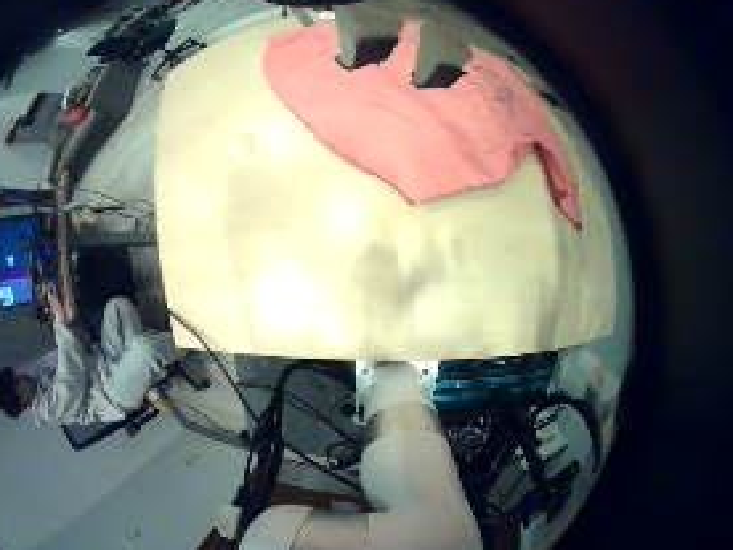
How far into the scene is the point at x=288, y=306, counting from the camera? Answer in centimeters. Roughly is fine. ~27 centimeters.
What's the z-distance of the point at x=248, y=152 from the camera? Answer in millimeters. ~254 millimeters.
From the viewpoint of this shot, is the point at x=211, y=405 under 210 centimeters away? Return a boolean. True
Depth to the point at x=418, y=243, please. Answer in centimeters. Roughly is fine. ~27 centimeters.
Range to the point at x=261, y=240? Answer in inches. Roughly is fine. ~10 inches.
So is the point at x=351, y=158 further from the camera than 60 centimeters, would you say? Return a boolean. False
